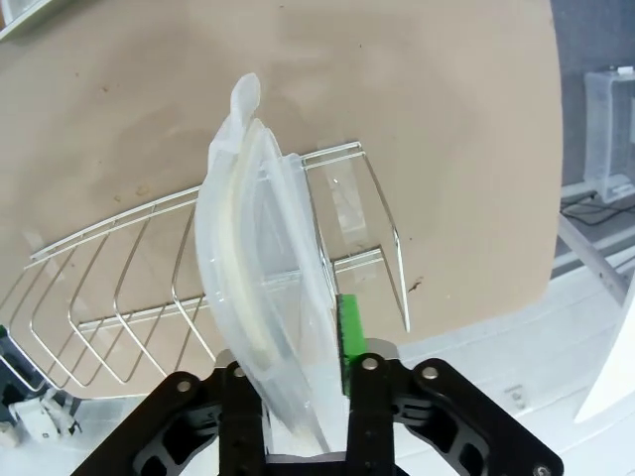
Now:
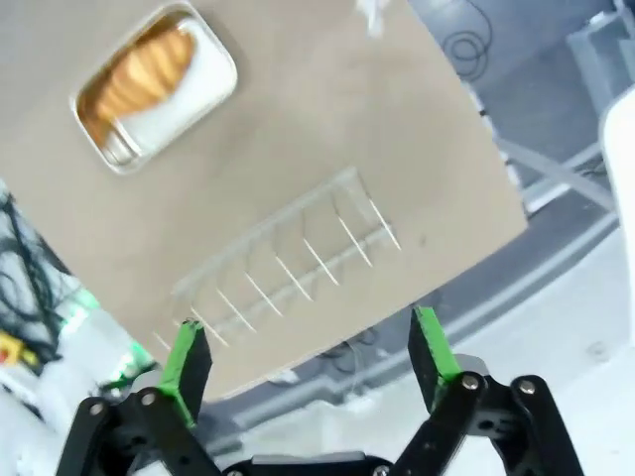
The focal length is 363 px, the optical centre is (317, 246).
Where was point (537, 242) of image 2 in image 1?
hidden
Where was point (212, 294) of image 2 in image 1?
[82, 280]
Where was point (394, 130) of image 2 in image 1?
[446, 108]
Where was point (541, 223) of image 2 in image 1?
hidden
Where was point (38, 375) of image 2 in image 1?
out of view
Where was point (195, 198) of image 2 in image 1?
[76, 128]
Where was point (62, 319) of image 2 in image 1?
out of view
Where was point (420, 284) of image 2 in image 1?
[389, 336]
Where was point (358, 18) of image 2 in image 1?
out of view
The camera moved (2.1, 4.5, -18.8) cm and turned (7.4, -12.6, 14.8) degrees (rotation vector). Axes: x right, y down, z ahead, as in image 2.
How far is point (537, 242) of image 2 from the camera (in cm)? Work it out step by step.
Same point in image 1: hidden, so can't triangulate
Estimated depth: about 144.4 cm
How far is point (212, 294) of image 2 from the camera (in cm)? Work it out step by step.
Same point in image 1: (82, 280)
Lens distortion: too large to triangulate
Estimated depth: about 48.8 cm
